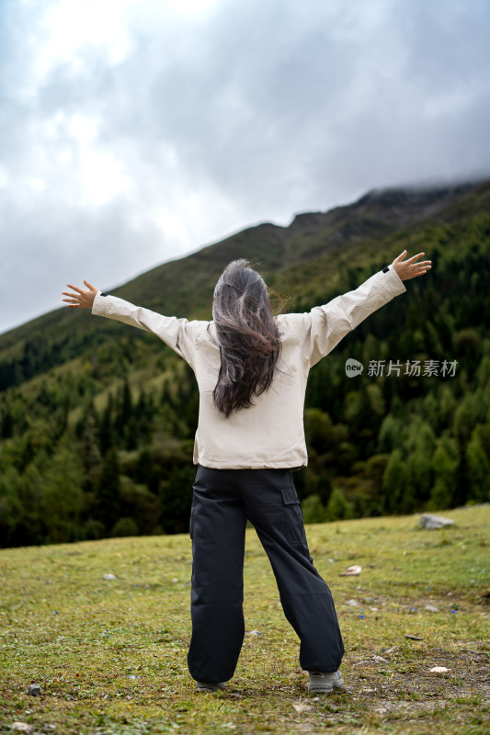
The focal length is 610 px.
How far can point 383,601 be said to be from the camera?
25.5 feet

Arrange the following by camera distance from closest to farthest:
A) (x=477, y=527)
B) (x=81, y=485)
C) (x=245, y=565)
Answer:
(x=245, y=565) < (x=477, y=527) < (x=81, y=485)

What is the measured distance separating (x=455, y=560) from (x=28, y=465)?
249 ft

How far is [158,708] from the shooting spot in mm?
3434

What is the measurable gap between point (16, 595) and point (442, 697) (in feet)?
19.2

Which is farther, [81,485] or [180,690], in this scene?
[81,485]

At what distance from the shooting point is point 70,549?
12.1 meters

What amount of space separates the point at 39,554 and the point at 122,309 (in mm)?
8659

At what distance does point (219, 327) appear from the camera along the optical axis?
406cm

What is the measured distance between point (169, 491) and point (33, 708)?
57.3m

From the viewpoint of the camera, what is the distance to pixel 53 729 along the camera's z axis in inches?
115

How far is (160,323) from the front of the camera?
4.41 metres

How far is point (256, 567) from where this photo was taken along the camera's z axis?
9977 mm

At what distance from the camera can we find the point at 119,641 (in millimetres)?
5367

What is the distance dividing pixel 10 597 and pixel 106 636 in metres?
2.69

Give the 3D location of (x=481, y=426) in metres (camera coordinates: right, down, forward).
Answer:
(27.10, 6.80, 70.19)

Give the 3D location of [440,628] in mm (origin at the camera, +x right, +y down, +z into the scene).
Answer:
(1980, 2645, 6188)

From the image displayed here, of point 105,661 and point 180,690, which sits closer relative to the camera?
point 180,690

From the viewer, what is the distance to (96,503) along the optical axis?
61.8 metres

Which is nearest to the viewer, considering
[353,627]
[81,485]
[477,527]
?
[353,627]

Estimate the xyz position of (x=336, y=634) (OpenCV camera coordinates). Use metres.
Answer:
(0.56, 1.65, 3.78)

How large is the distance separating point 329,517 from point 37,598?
49.7 meters

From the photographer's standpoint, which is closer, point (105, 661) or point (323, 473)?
point (105, 661)
